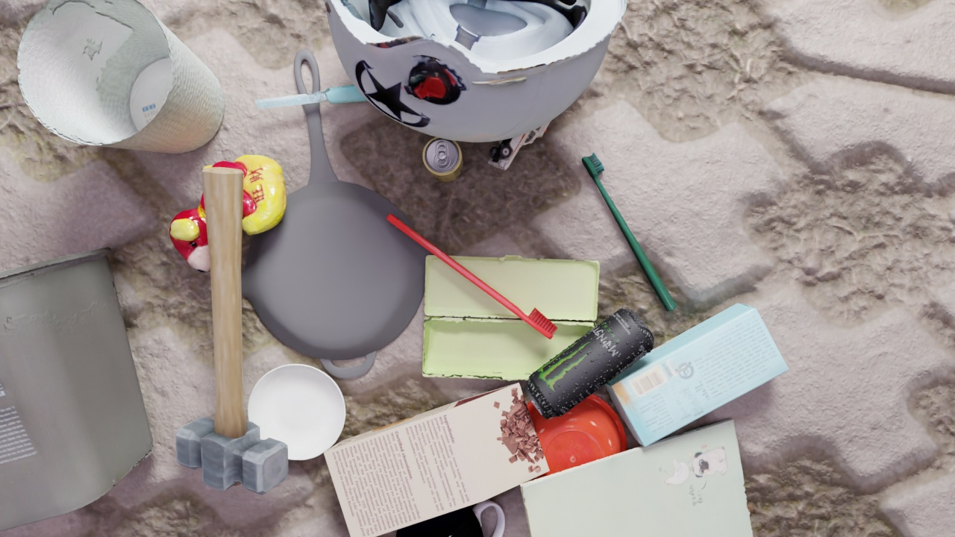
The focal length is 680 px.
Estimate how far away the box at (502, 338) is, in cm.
73.3
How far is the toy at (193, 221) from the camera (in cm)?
70.6
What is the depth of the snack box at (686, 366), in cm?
72.1
